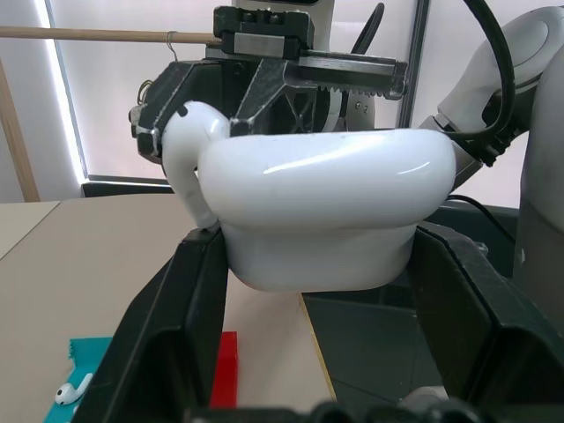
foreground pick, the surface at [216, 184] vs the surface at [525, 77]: The surface at [216, 184].
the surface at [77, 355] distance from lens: 11.7 inches.
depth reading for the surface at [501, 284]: 2.6 inches.
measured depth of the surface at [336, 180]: 2.6 inches.
